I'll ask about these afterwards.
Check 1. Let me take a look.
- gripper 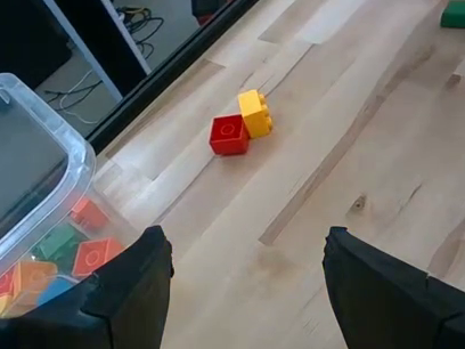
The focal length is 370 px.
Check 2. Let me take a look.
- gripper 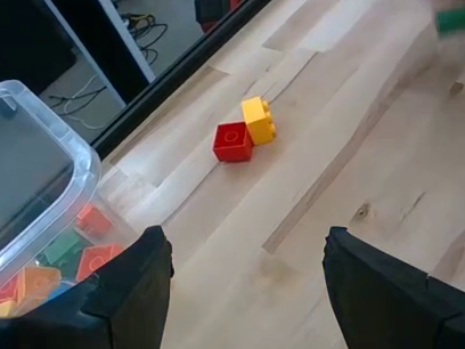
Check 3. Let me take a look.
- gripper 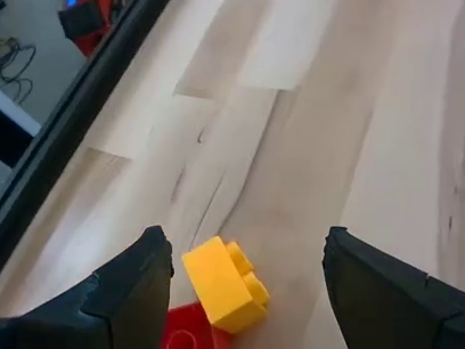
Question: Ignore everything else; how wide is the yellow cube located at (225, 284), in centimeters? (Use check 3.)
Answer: The span of the yellow cube located at (225, 284) from edge to edge is 2.5 centimeters.

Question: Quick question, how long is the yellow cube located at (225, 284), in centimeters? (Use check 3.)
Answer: At full length, the yellow cube located at (225, 284) measures close to 4.3 centimeters.

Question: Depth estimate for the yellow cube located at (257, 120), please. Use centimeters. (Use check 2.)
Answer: The estimated depth of the yellow cube located at (257, 120) from the camera is 33.7 centimeters.

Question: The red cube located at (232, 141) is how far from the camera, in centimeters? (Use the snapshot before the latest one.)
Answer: The distance between the camera and the red cube located at (232, 141) comes out to 34.7 centimeters.

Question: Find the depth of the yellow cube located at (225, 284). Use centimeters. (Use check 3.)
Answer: The camera is separated from the yellow cube located at (225, 284) by 14.8 centimeters.

